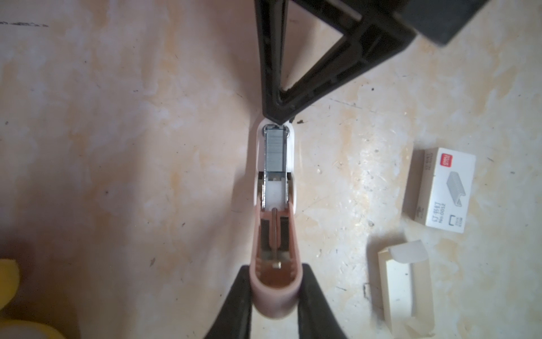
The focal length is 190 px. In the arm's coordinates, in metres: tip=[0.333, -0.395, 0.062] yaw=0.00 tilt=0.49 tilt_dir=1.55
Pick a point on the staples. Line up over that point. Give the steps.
Staples: pixel (275, 150)
Where the gripper would land: (273, 278)
Error right in the image ≈ 0.003 m
Error up in the image ≈ 0.063 m
Image right, in the arm's axes = (cos(yaw), sin(yaw)) = (cos(0.00), sin(0.00)) = (1.000, 0.000)
Image up, in the arm's axes = (-sin(yaw), cos(yaw)) = (0.000, 1.000)
Move = error right · image right + error up · image up = 0.003 · (1.000, 0.000) + 0.063 · (0.000, 1.000) = (0.003, 0.063) m
New position = tip + move = (0.333, -0.395) + (0.003, 0.063) = (0.336, -0.332) m
Distance to move = √(0.003² + 0.063²) = 0.063 m
Lined up before moving (within 0.02 m)? 0.063 ≥ 0.02, so no
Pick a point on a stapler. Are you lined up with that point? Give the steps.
Stapler: pixel (288, 188)
Where the gripper would land: (273, 278)
Error right in the image ≈ 0.011 m
Error up in the image ≈ 0.039 m
Image right, in the arm's axes = (cos(yaw), sin(yaw)) = (cos(0.00), sin(0.00)) = (1.000, 0.000)
Image up, in the arm's axes = (-sin(yaw), cos(yaw)) = (0.000, 1.000)
Move = error right · image right + error up · image up = 0.011 · (1.000, 0.000) + 0.039 · (0.000, 1.000) = (0.011, 0.039) m
New position = tip + move = (0.333, -0.395) + (0.011, 0.039) = (0.344, -0.356) m
Distance to move = √(0.011² + 0.039²) = 0.041 m
Lined up (within 0.02 m)? 0.041 ≥ 0.02, so no
